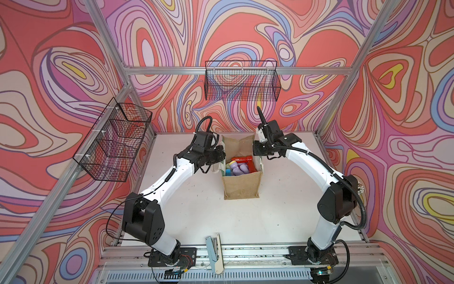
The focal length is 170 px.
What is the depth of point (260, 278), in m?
0.71
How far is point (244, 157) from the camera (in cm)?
100.5
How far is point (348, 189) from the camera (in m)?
0.45
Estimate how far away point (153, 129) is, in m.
1.22
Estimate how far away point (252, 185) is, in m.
0.86
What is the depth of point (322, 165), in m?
0.52
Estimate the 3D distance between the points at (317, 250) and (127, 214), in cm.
66.1
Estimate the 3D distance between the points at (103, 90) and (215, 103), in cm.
57.1
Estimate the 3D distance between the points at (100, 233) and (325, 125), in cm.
139.8
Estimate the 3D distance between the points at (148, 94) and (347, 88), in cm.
114.2
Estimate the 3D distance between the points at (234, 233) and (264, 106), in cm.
75.9
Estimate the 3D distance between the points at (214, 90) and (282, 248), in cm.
89.4
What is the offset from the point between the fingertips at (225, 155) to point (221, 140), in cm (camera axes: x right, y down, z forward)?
-2.3, -7.1, 1.6
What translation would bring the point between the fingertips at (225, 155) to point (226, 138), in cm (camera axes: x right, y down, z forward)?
0.1, -8.6, 4.5
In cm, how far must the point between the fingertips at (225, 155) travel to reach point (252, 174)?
17.5
